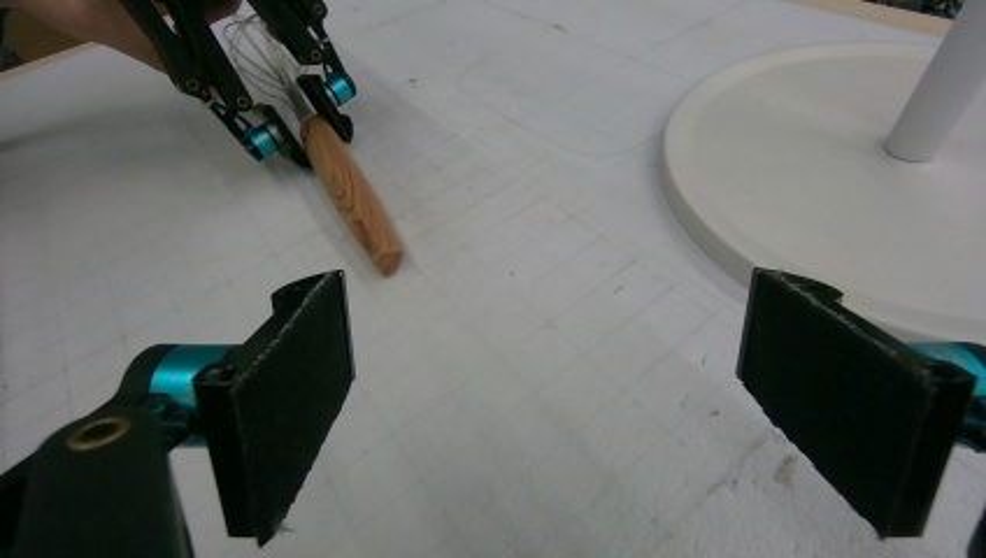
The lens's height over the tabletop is 0.157 m.
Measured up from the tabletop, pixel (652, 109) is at 0.000 m.
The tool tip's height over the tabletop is 0.069 m.
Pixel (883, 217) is 0.015 m above the tabletop.
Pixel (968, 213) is 0.016 m above the tabletop.
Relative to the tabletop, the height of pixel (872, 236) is 0.015 m.
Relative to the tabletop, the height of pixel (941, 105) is 0.035 m.
